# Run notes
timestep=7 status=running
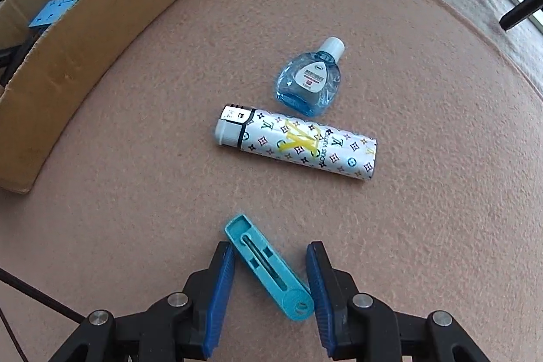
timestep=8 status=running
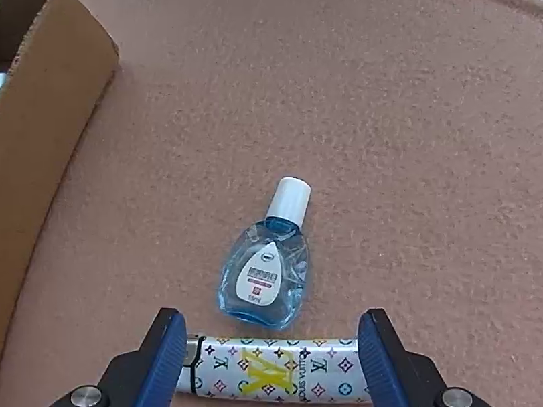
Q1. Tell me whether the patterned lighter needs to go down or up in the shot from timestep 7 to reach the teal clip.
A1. Down.

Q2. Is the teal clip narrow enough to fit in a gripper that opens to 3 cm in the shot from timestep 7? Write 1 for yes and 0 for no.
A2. 1

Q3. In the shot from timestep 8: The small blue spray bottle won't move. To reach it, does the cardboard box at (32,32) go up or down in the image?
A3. Down.

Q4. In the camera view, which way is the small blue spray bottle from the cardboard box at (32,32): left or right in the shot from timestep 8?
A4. Right.

